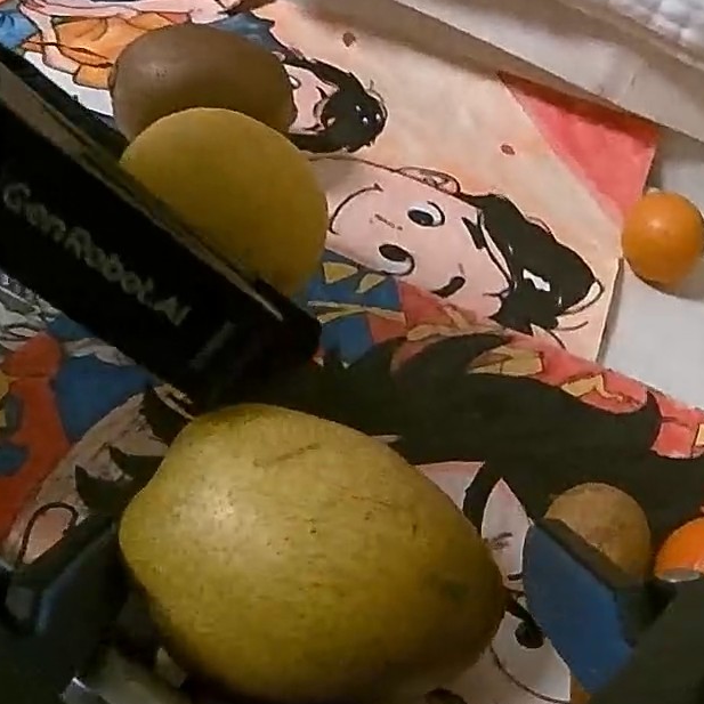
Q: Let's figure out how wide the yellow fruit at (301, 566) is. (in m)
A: about 0.056 meters
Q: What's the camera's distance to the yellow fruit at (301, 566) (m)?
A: about 0.118 meters
